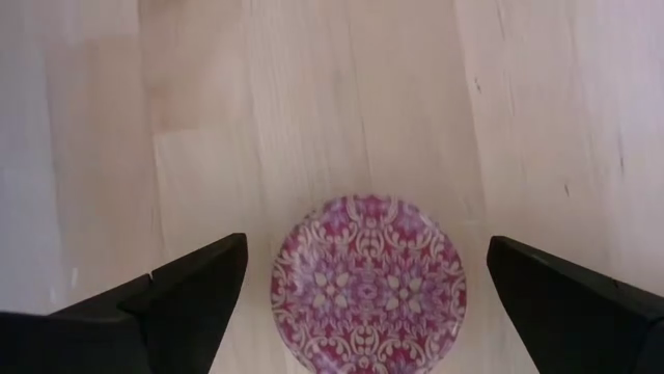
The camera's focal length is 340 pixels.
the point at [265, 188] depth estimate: 14.8 cm.
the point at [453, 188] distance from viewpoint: 14.3 cm.
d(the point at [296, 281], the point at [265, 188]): 5.5 cm.
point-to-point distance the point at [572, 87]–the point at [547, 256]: 9.3 cm.
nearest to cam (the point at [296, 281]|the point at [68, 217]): The point at [296, 281].
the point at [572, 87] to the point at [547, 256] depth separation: 5.4 cm.
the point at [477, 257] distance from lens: 14.2 cm.
